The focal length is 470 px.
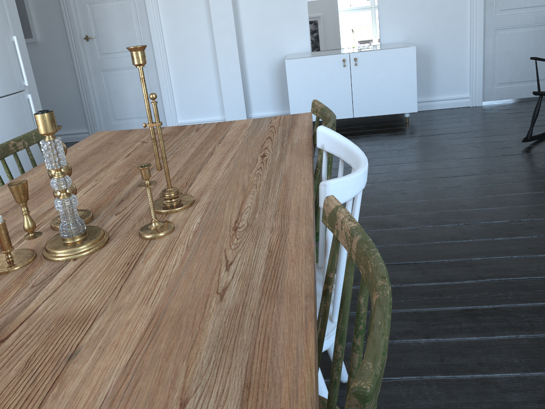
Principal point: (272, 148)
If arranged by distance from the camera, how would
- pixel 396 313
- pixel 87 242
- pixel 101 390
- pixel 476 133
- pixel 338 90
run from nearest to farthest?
pixel 101 390 < pixel 87 242 < pixel 396 313 < pixel 476 133 < pixel 338 90

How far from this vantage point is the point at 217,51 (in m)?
4.78

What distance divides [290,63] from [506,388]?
340 cm

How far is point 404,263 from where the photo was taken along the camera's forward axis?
2.15 meters

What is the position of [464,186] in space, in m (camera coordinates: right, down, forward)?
(1.20, 0.23, 2.92)

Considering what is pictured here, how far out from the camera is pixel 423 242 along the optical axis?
2.31 metres

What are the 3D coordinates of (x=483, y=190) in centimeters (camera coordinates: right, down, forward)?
(127, 25, 283)

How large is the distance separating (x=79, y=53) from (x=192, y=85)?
1275 millimetres

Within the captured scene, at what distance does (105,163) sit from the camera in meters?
1.68

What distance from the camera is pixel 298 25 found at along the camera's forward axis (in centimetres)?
484

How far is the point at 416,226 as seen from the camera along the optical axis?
2.47 meters

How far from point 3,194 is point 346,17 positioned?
3.95 meters

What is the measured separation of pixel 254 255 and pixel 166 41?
444 cm

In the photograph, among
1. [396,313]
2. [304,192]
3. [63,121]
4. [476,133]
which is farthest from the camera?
[63,121]

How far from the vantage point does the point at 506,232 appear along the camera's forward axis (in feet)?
7.59

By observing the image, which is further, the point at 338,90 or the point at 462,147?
the point at 338,90

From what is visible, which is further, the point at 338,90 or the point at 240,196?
the point at 338,90

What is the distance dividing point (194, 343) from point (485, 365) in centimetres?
123

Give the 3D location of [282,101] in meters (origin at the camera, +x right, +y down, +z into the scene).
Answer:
(0.11, -0.50, 5.08)

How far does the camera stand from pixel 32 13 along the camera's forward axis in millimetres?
5016

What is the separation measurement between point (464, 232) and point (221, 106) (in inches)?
130

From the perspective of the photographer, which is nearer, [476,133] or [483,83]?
[476,133]

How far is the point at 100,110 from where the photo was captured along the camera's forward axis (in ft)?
17.5
